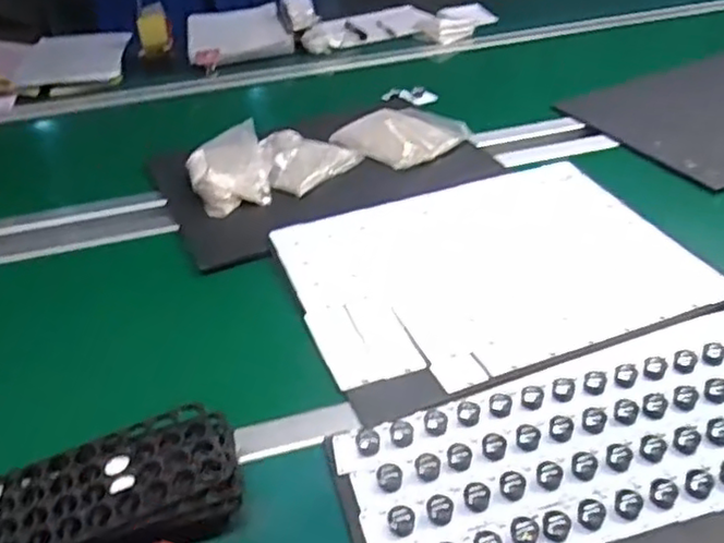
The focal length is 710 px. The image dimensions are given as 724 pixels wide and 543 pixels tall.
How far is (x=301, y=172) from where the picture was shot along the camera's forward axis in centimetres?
106.2

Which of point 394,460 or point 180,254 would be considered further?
point 180,254

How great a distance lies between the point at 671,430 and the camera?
0.649m

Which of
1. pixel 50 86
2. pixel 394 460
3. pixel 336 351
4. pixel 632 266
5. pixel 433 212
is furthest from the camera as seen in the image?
pixel 50 86

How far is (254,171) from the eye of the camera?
1.039m

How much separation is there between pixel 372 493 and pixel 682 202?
2.149 feet

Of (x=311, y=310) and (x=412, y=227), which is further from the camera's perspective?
(x=412, y=227)

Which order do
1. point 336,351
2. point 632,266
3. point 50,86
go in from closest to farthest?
point 336,351
point 632,266
point 50,86

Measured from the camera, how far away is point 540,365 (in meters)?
0.731

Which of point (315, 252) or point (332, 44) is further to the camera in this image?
point (332, 44)

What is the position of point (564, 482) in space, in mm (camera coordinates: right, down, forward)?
(177, 185, 619)

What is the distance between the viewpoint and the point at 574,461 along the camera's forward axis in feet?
2.047

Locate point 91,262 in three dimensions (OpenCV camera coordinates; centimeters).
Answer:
(-36.9, -1.3, 96.1)

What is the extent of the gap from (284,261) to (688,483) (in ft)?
1.712

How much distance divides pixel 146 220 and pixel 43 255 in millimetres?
146

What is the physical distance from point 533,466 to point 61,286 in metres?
0.649

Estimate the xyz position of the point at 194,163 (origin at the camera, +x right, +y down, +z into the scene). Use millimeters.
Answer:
(-245, -159, 1032)

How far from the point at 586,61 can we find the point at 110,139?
98.0 cm

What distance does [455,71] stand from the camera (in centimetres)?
148.4

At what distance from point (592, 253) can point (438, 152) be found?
1.023 feet

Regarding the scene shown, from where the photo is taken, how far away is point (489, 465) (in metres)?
0.632

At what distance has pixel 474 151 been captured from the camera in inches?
44.21

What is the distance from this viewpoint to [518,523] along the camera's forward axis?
1.880ft
